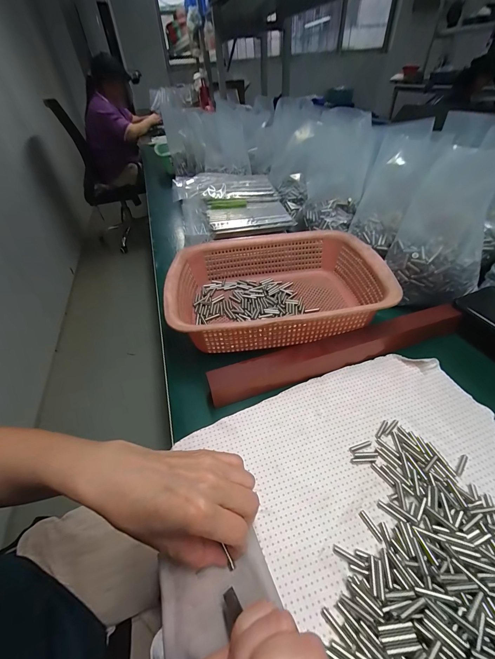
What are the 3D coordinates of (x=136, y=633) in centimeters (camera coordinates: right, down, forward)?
(-12.5, 34.2, 30.5)

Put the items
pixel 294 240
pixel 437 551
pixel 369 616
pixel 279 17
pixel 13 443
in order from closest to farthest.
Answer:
pixel 369 616, pixel 437 551, pixel 13 443, pixel 294 240, pixel 279 17

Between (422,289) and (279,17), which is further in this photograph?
(279,17)

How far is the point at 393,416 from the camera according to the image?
299mm

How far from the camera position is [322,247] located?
47.6 centimetres

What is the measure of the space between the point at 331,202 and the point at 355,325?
0.984 feet

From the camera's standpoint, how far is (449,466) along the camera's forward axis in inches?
10.16

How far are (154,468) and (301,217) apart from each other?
518 millimetres

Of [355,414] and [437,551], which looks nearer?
[437,551]

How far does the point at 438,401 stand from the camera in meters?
0.312

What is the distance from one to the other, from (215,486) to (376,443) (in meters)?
0.176

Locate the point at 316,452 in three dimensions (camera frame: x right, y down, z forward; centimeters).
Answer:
(7.0, 12.5, 27.5)

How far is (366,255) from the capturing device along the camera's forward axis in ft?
1.301

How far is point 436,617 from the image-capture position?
0.177 meters

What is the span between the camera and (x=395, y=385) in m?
0.330

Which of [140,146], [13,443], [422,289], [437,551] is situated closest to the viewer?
[437,551]

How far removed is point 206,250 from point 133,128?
5.611 feet

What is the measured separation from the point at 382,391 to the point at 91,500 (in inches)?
12.05

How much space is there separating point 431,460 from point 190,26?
5.649ft

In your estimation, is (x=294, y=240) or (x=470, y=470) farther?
(x=294, y=240)

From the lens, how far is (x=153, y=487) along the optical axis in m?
0.187

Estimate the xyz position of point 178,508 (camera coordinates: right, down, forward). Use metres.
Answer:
(-0.045, 0.117, 0.177)

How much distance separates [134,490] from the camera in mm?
185
